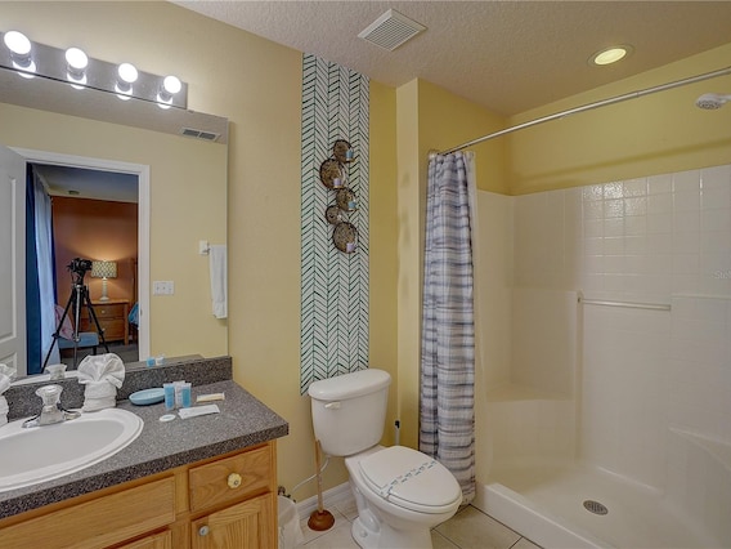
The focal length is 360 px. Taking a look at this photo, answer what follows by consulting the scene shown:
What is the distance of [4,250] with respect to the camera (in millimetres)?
1159

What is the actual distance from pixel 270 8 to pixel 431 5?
69cm

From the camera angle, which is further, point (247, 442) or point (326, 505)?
point (326, 505)

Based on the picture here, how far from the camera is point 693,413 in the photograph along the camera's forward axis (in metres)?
2.00

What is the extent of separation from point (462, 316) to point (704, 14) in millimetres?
1711

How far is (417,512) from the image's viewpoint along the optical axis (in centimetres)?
142

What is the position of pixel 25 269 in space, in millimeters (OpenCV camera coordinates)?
(-1178, -16, 1202)

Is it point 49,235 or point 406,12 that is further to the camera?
point 406,12

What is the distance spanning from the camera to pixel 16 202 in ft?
3.90

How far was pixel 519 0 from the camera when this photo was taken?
5.10 feet

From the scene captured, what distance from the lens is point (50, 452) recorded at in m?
1.09

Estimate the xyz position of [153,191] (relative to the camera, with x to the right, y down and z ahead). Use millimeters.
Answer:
(-862, -338, 1438)

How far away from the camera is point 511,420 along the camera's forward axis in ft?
8.00

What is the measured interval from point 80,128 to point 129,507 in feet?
4.17

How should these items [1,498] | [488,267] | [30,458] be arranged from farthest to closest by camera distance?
[488,267] → [30,458] → [1,498]

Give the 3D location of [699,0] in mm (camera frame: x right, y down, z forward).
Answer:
(1383, -1136, 1577)

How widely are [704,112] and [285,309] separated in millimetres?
2416

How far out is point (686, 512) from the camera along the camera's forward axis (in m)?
1.93

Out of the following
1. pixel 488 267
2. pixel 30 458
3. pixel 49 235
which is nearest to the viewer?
pixel 30 458

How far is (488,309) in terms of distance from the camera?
2.66 m

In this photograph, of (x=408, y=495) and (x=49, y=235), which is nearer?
(x=49, y=235)

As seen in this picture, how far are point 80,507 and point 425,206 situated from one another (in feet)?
6.41

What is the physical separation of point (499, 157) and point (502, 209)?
0.39 metres
